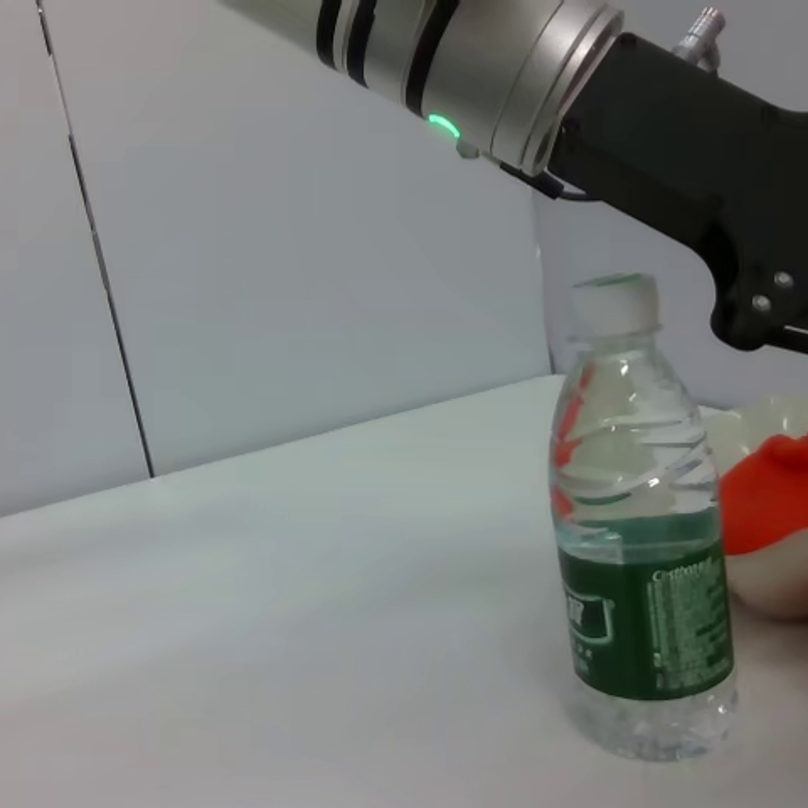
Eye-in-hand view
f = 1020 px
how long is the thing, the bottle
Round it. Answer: 7 inches.
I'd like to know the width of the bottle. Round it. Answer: About 2 inches.
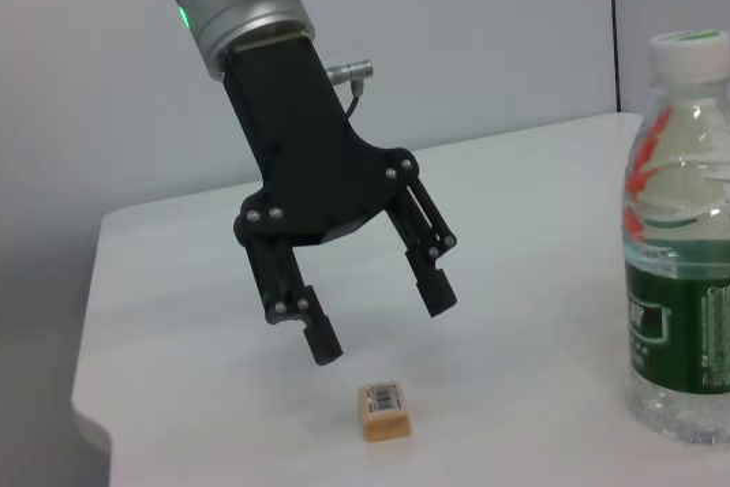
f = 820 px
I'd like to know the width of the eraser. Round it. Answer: About 1 inch.
